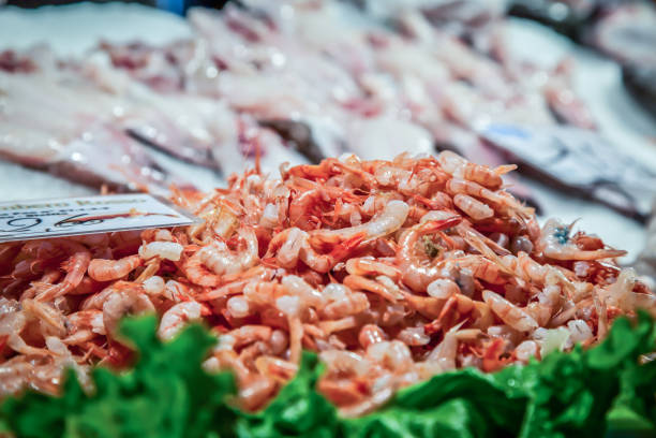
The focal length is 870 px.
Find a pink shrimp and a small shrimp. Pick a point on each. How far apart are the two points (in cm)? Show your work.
Pink shrimp: at (415, 262), depth ≈ 42.4 cm
Small shrimp: at (371, 227), depth ≈ 43.4 cm
Gap across the image ≈ 2.7 cm
Depth gap = 43.4 − 42.4 = 1.0 cm
Total distance = √(gap across the image² + depth gap²) = √(2.7² + 1.0²) = 2.9 cm
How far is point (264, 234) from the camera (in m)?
0.454
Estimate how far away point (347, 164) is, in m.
0.476
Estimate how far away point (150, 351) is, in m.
0.323
